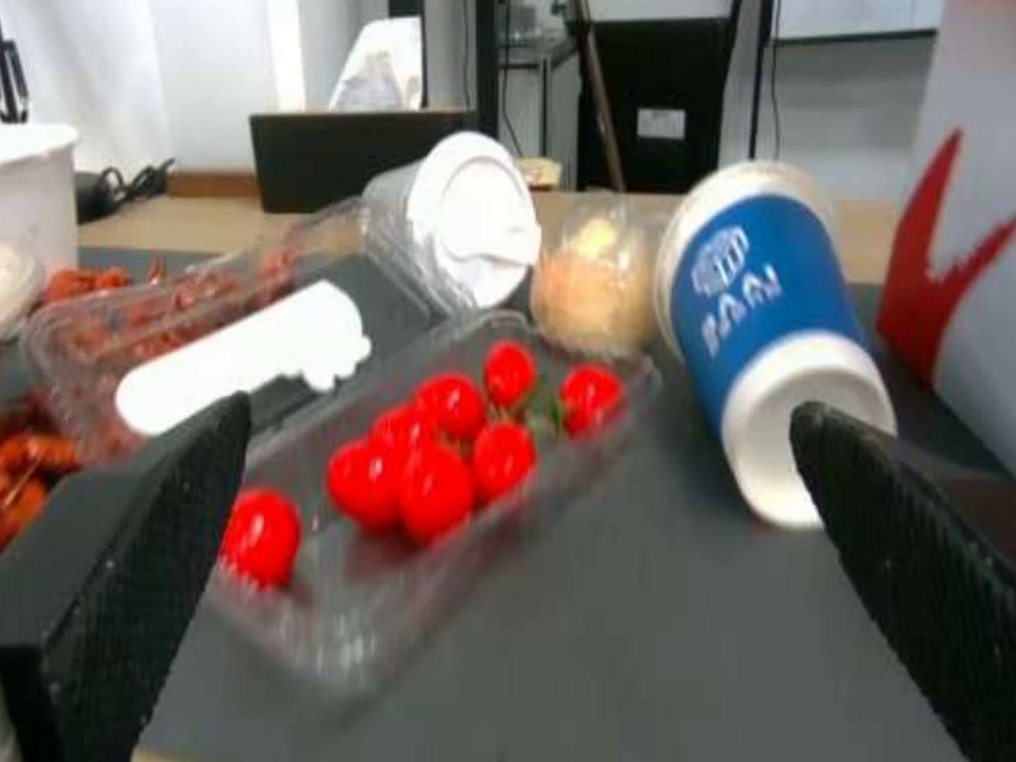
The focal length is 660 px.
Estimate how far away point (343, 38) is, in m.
0.868
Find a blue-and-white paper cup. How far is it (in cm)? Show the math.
Position in the image: (752, 298)
Edges: (688, 371), (857, 321)
Span in pixels = sqrt((857 - 688)**2 + (371 - 321)**2) = 176 px
Physical span ~ 6.9 cm
Distance = focal length * physical span / span in pixels = 660 * 6.9 / 176 = 25.9 cm
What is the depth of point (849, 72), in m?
2.529
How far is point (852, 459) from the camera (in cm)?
10.3
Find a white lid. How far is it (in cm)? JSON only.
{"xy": [471, 203], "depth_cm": 41.4}
